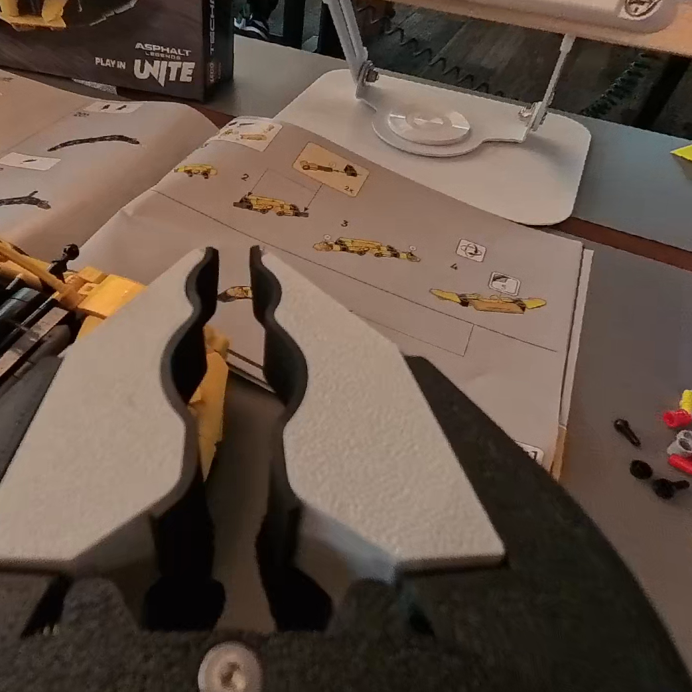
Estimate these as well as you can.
[INFO] the spot at 110,561 camera depth: 6 cm
[INFO] the spot at 306,565 depth from viewpoint: 8 cm
[INFO] 3D distance between the spot at 671,283 and the spot at 561,529: 32 cm
[INFO] the spot at 308,478 compared to the spot at 602,354, nearer: the spot at 308,478
[INFO] the spot at 561,529 depth from viewpoint: 8 cm
[INFO] line length the spot at 677,100 to the spot at 308,478: 245 cm
[INFO] the spot at 677,100 distance from lens: 207 cm
